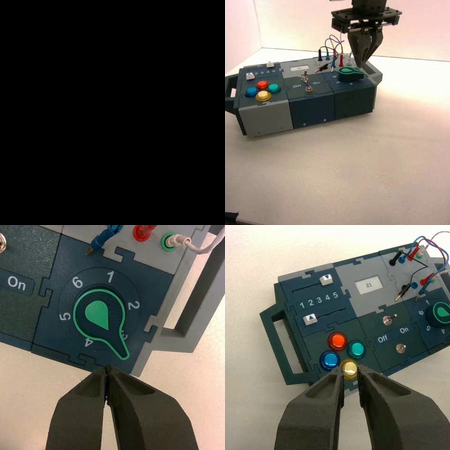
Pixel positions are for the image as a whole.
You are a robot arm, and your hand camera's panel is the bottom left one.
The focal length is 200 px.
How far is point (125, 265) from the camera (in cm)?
16.8
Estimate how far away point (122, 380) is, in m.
0.108
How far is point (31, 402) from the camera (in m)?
0.320
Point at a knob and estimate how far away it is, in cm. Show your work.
Position in the image: (101, 320)
Endpoints: (76, 327), (123, 322)
Apparent span = √((123 - 76)² + (327 - 322)²) = 47 px
Real span ≈ 3.9 cm
Depth = focal length × real span / apparent span = 200 × 3.9 / 47 = 16.6 cm
